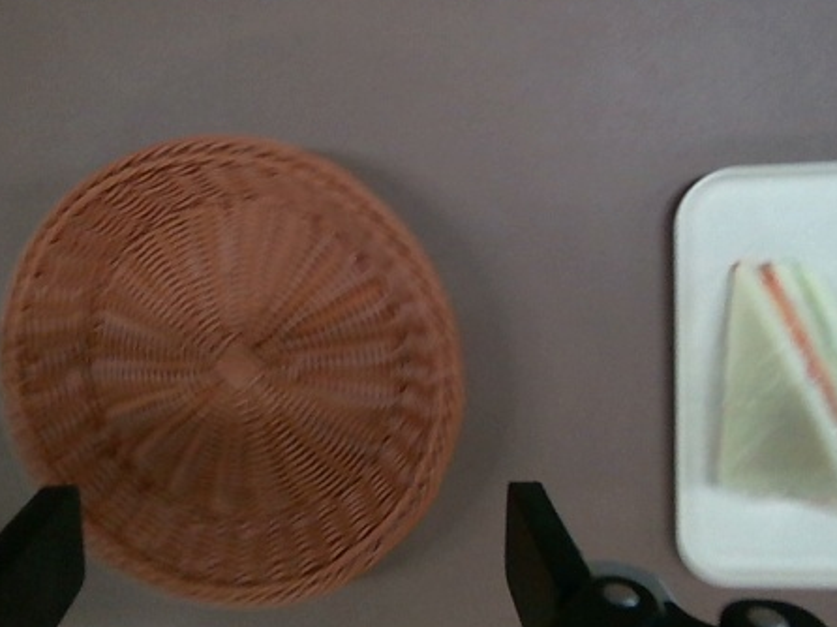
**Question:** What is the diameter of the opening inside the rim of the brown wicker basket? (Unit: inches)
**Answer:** Approx. 11 inches

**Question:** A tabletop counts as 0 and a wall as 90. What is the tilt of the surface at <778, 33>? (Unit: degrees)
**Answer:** Approx. 0°

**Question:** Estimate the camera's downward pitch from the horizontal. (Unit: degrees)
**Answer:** Approx. 78°

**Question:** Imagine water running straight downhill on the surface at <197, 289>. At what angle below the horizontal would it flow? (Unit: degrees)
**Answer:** Approx. 2°

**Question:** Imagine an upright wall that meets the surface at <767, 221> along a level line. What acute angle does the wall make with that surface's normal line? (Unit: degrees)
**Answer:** Approx. 1°

